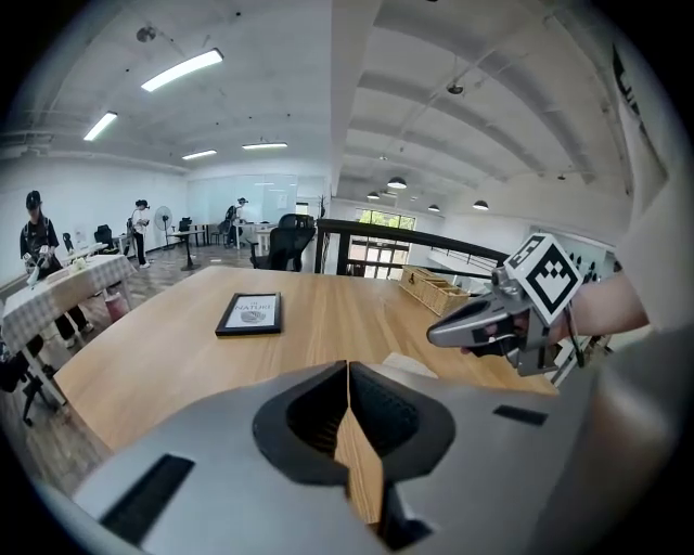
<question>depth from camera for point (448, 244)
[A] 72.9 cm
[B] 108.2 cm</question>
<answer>[B] 108.2 cm</answer>
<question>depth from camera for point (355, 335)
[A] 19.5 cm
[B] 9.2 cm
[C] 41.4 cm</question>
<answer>[C] 41.4 cm</answer>
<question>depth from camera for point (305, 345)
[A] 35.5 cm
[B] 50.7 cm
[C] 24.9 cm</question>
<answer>[A] 35.5 cm</answer>
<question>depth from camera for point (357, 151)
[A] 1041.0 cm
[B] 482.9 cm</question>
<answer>[B] 482.9 cm</answer>
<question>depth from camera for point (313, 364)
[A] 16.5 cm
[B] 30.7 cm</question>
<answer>[B] 30.7 cm</answer>
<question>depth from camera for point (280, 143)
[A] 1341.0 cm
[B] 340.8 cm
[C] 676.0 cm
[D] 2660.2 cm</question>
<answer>[B] 340.8 cm</answer>
